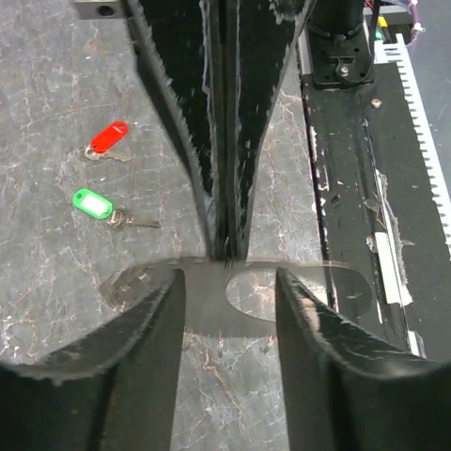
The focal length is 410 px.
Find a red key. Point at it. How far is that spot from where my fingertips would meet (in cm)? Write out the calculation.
Where the fingertips would meet: at (228, 277), depth ≈ 14.9 cm
Red key: at (101, 143), depth ≈ 45.6 cm
Ahead = object depth − fingertip depth = 45.6 − 14.9 = 30.7 cm
Right of the fingertips ≈ -14.6 cm
Down from the fingertips ≈ -11.2 cm
Total distance = √(ahead² + right² + down²) = √(30.7² + (-14.6)² + (-11.2)²) = 35.8 cm
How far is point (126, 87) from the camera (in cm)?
49.2
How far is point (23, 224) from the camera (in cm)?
42.2
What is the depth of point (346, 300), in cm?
36.7
